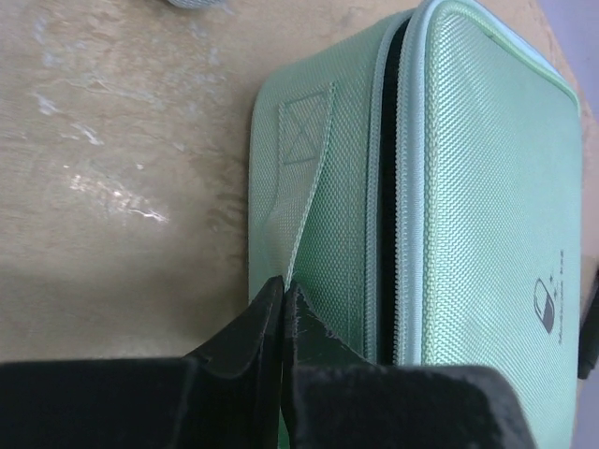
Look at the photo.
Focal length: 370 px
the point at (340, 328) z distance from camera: 13.2 cm.
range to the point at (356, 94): 13.7 cm.
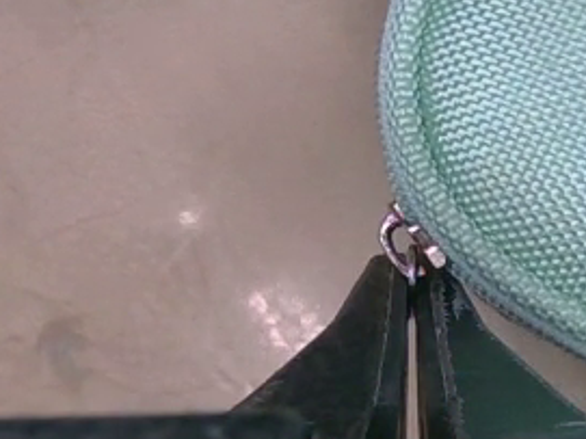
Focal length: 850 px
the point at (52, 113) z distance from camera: 27.7 cm.
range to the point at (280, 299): 24.0 cm.
